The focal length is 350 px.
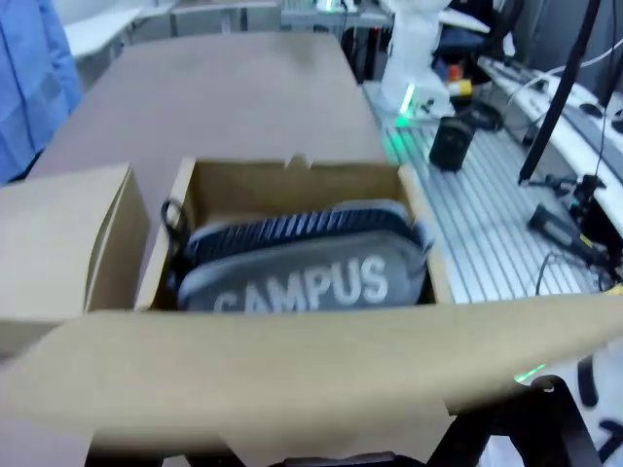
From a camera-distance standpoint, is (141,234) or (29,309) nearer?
(29,309)

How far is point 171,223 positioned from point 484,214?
0.59m

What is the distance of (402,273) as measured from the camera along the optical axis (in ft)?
0.94

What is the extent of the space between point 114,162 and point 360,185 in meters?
0.36

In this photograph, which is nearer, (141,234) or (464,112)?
(141,234)

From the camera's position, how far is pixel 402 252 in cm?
28.4

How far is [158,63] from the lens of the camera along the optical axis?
70.8 cm

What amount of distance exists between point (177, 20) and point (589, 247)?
239.4cm

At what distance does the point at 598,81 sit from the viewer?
1.36 m

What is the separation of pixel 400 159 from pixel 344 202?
0.40 meters

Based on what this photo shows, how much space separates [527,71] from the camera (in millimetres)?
951

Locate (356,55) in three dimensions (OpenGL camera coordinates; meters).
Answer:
(0.289, 1.162, -2.031)

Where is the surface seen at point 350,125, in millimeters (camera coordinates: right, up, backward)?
(65, 187, -560)

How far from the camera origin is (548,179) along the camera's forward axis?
59.9cm

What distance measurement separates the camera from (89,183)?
0.992 feet

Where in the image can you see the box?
(293,179)

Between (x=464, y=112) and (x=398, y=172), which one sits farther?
(x=464, y=112)

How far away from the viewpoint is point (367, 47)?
1.97 meters
